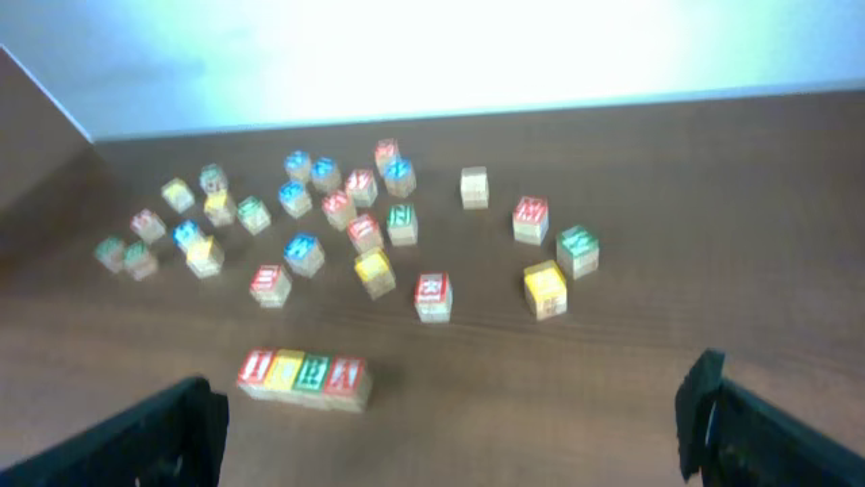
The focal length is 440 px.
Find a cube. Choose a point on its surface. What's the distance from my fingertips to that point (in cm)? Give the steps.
Where the fingertips would meet: at (427, 404), depth ~ 9.5 cm
Cube: at (545, 279), depth ~ 40.4 cm
Forward = object depth - fingertip depth = 40.4 - 9.5 = 30.9 cm
Right of the fingertips ~ 10.8 cm
Down from the fingertips ~ -0.1 cm
Total distance = sqrt(forward**2 + right**2 + down**2) = sqrt(30.9**2 + 10.8**2 + (-0.1)**2) = 32.7 cm
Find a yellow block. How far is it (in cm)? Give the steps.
Location: (289, 357)
Opposite edges: (275, 390), (292, 350)
Size in the image = sqrt((292 - 275)**2 + (390 - 350)**2) = 43 px
Real size ~ 3.7 cm
Distance from the camera = focal length * real size / size in the image = 440 * 3.7 / 43 = 37.9 cm
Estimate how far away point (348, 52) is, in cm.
68.5
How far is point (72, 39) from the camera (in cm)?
80.2
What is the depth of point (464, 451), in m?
0.342
